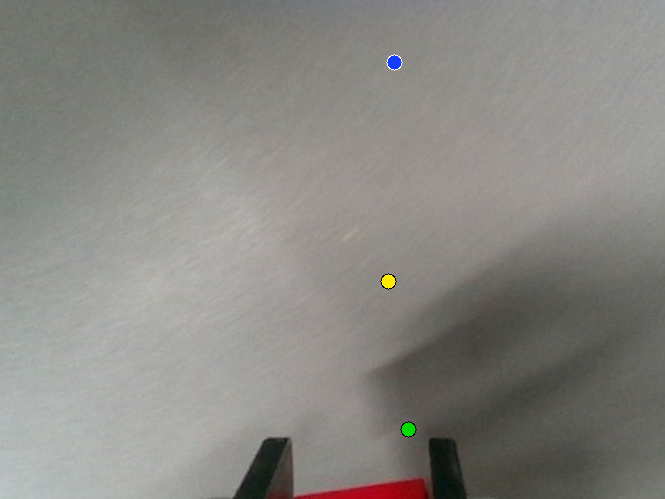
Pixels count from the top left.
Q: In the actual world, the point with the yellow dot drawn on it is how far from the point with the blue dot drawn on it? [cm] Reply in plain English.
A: From the point with the yellow dot drawn on it to the point with the blue dot drawn on it it is 5.7cm.
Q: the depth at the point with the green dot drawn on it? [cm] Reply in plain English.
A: Measured from the camera, the point with the green dot drawn on it is 17.3cm away.
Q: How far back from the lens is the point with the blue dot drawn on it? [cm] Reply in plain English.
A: The distance between the camera and the point with the blue dot drawn on it comes out to 15.2cm.
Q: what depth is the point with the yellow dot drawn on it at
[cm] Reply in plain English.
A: The distance between the lens and the point with the yellow dot drawn on it is 16.5cm.
